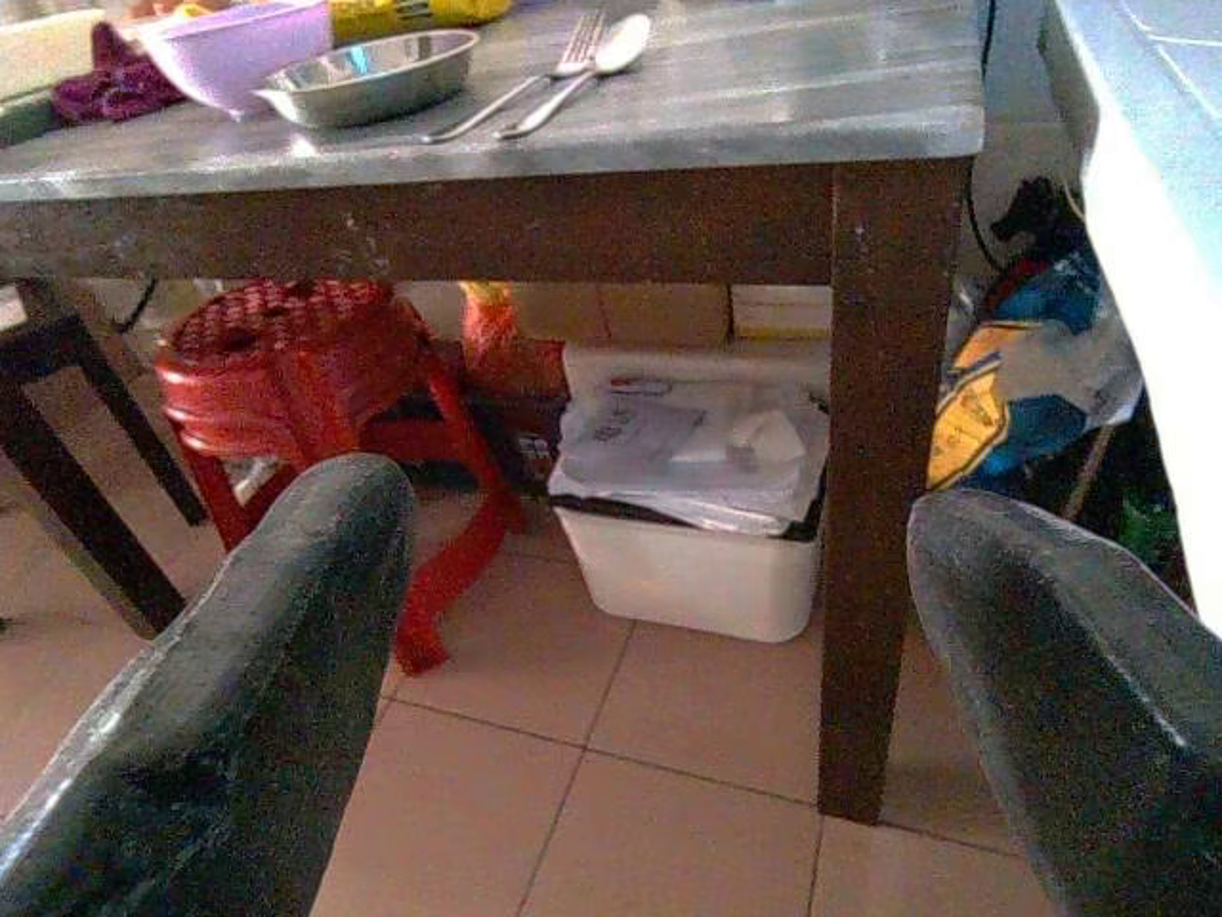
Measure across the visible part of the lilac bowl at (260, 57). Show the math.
Real span ~ 12.2 cm
Endpoints: (166, 77), (330, 44)
Apparent span = sqrt((330 - 166)**2 + (77 - 44)**2) = 167 px
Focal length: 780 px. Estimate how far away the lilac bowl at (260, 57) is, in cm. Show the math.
Depth = focal length * real span / apparent span = 780 * 12.2 / 167 = 57.0 cm
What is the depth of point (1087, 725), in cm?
6.8
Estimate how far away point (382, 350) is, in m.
0.899
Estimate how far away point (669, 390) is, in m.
1.020
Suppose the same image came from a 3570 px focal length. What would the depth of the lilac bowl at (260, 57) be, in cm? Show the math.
Depth = focal length * real span / apparent span = 3570 * 12.2 / 167 = 260.8 cm
